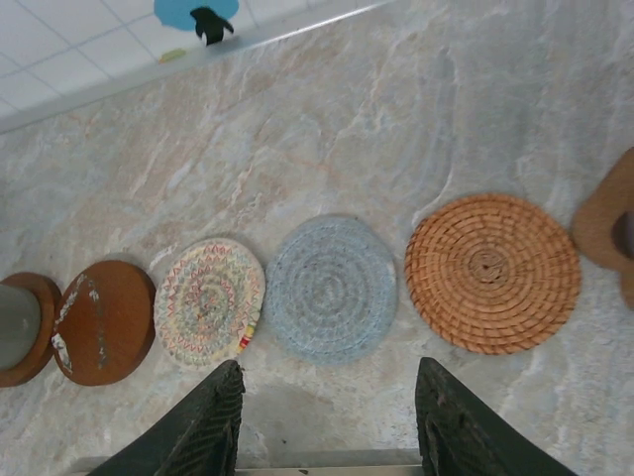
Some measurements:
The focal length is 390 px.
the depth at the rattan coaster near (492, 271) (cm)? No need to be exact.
Its depth is about 25cm.
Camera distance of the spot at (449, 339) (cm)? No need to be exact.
25cm from the camera.
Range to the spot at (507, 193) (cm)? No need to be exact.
About 27cm from the camera.
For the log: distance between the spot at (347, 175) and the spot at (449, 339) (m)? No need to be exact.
Straight line: 0.15m.
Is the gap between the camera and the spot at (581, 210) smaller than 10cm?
No
